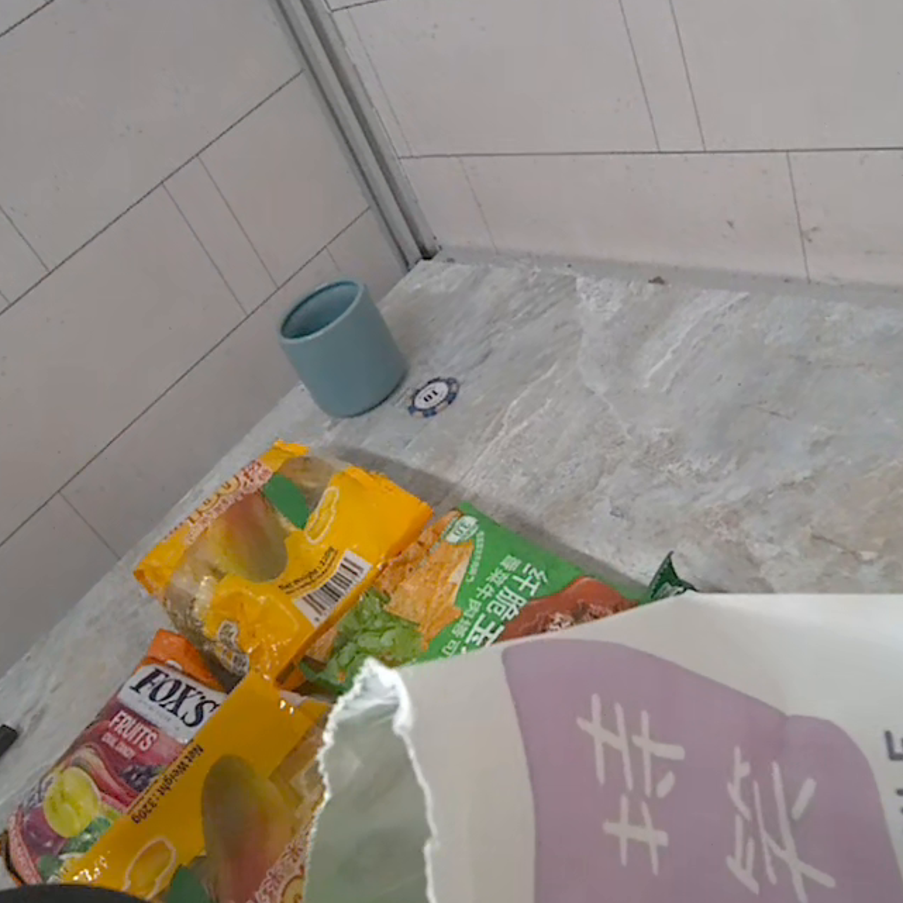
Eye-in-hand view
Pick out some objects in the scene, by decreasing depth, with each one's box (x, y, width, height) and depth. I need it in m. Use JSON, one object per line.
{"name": "blue cup", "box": [279, 279, 130, 138], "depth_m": 0.689}
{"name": "yellow snack bag", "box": [135, 444, 295, 235], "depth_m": 0.565}
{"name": "green snack bag", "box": [303, 503, 331, 192], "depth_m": 0.495}

